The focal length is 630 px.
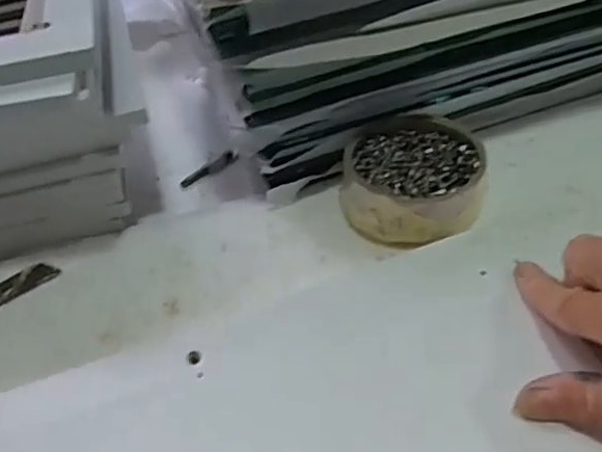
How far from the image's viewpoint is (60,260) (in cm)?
40.0

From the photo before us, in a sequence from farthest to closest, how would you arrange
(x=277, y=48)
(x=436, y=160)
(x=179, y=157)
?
(x=179, y=157) > (x=436, y=160) > (x=277, y=48)

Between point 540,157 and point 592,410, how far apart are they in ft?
0.70

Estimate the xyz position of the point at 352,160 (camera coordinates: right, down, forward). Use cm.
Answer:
(3.1, -4.1, 39.9)

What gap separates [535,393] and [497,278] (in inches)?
2.99

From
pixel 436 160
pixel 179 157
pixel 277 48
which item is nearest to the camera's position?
pixel 277 48

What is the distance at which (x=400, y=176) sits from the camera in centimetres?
39.7

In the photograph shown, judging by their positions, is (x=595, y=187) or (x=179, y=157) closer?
(x=595, y=187)

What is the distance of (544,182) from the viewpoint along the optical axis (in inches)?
16.97

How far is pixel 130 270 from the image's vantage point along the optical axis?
39.0cm

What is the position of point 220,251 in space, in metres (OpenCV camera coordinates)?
(-0.052, 0.017, 0.401)

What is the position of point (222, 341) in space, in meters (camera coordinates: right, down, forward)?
(-0.044, 0.064, 0.346)

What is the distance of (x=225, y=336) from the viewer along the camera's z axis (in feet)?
1.15

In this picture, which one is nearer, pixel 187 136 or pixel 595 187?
pixel 595 187

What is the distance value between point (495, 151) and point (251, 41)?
0.664ft

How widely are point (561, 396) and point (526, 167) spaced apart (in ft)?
0.64

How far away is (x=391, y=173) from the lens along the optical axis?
1.314 feet

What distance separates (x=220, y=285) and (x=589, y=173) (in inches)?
10.07

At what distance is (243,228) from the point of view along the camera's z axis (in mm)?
417

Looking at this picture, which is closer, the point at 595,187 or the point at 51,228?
the point at 595,187

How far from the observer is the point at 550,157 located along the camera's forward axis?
449mm

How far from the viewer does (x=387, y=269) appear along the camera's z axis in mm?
380

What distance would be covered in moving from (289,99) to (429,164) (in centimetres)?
9.8
